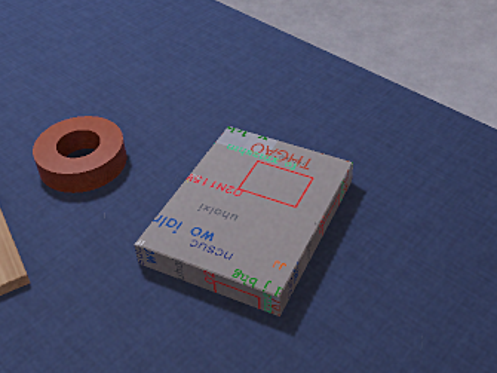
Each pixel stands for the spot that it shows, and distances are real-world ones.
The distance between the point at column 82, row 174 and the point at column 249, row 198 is 5 inches.
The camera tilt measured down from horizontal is 45 degrees.
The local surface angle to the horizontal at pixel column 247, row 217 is 0 degrees.
